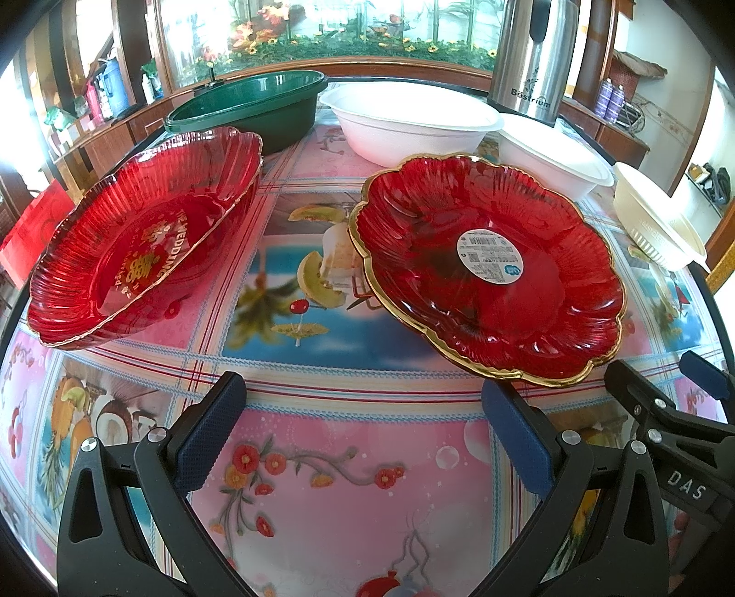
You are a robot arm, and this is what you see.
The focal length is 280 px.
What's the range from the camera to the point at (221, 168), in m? 0.179
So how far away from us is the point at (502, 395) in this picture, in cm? 9.0
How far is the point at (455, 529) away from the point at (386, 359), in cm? 8.0
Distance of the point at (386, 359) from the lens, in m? 0.121
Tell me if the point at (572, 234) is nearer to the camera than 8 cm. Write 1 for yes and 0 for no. 0
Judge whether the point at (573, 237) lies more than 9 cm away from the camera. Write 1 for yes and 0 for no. 1
